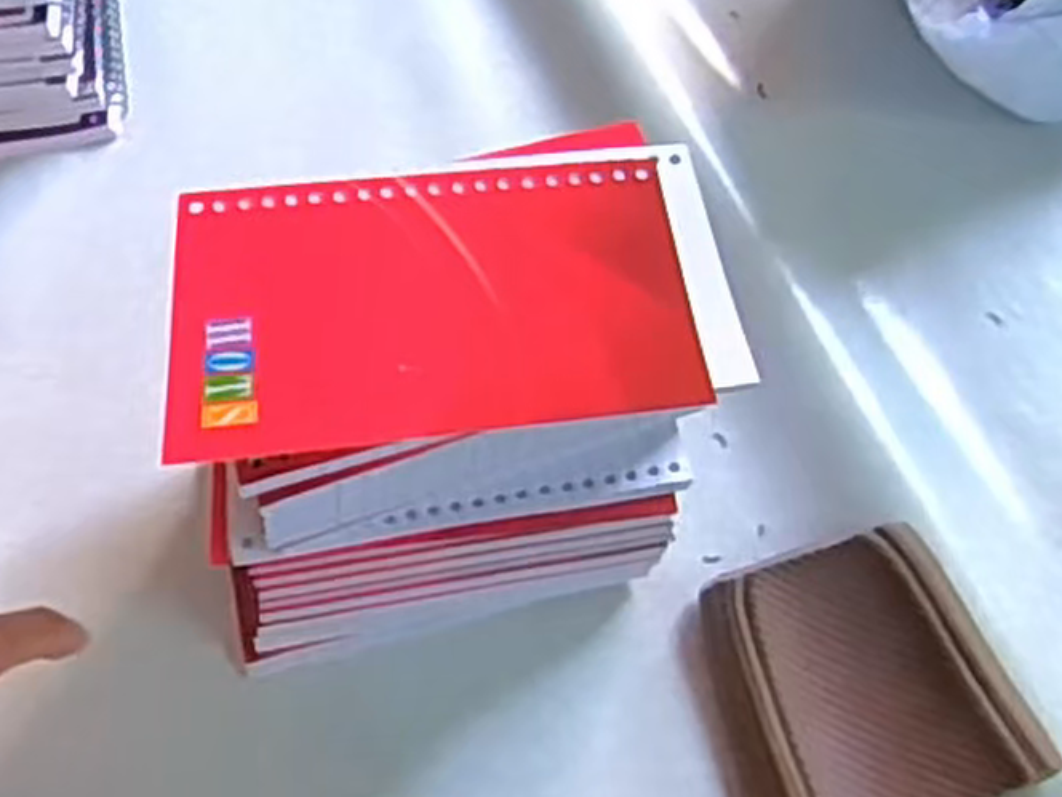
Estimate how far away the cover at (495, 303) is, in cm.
30.9
